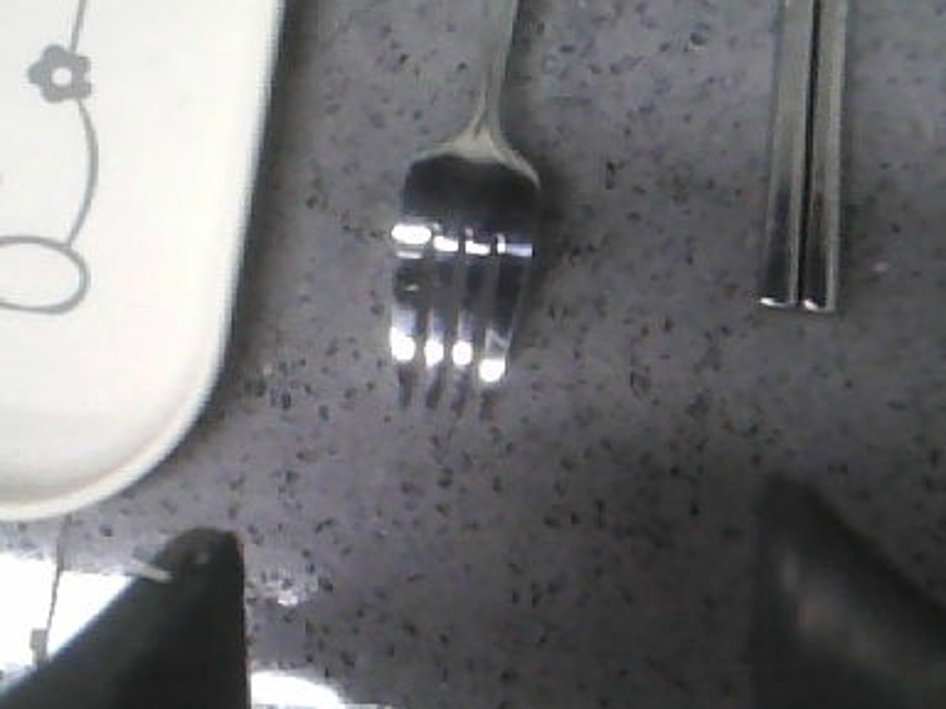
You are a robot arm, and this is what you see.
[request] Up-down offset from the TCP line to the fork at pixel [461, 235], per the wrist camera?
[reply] 0.2 centimetres up
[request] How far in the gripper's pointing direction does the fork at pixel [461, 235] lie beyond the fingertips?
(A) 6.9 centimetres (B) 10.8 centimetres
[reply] (B) 10.8 centimetres
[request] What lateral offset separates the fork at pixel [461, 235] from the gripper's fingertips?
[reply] 0.8 centimetres to the left
